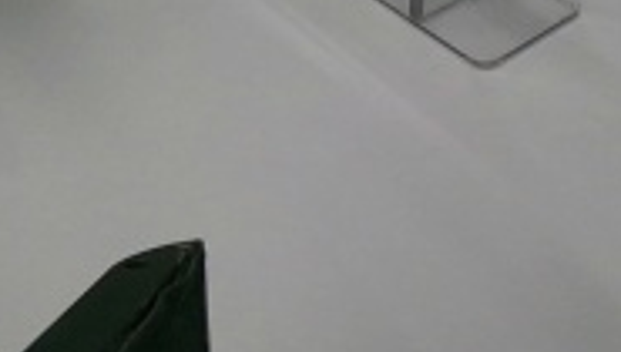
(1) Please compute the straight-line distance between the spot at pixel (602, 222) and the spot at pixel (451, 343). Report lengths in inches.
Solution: 2.6
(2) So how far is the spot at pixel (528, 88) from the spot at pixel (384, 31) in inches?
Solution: 2.8
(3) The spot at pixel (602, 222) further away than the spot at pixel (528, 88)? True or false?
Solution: False
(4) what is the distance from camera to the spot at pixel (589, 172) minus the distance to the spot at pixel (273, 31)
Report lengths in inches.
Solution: -3.4
